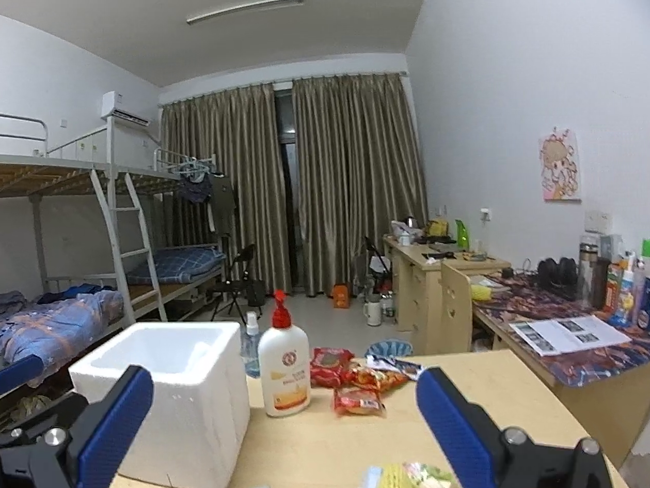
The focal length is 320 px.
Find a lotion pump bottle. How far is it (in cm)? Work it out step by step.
Location: (283, 369)
Edges: (257, 353), (310, 353)
Apparent size = 310 − 257 = 53 px
True size ≈ 7.5 cm
Depth = focal length × true size / apparent size = 320 × 7.5 / 53 = 45.3 cm
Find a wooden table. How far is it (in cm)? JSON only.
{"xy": [490, 390], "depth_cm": 42.3}
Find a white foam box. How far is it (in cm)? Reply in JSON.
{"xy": [179, 390], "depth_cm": 26.0}
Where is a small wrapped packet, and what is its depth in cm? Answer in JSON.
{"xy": [430, 483], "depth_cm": 24.1}
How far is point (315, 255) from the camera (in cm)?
356.9
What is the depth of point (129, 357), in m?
0.39
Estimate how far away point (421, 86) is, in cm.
259.5
